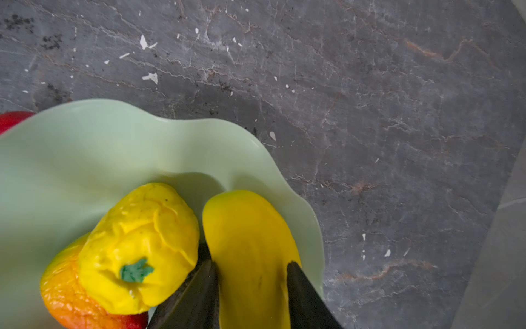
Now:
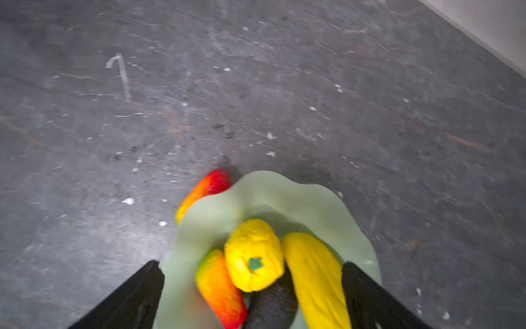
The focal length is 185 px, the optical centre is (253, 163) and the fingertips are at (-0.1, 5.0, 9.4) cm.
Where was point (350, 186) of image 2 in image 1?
[286, 121]
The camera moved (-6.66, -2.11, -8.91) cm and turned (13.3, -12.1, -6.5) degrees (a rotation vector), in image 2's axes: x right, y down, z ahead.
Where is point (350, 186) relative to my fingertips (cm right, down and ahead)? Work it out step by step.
In image 1: (286, 121)
Lens distortion: small
Corrected for the turn = (286, 121) rotated by (-13.3, 12.1, 6.5) degrees = (330, 170)
Shift in x = 330 − 350 = -20 px
Pixels from centre = 330 − 253 = 77 px
Depth = (focal length × move right − pixels from centre × move ahead) ÷ shift = (185 × (-6.66) − 77 × (-8.91)) ÷ (-20) = (-1232.1 − (-686.07)) ÷ (-20) = -546.03 ÷ (-20) = 27.3 cm
Right of the camera ≈ 14.4 cm
Down from the camera ≈ 3.1 cm
From the fingertips = (right, down, depth) − fingertips = (14.4, 3.1, 27.3) − (-0.1, 5.0, 9.4) = (14.5, -1.9, 17.9) cm
Between the fingers? no
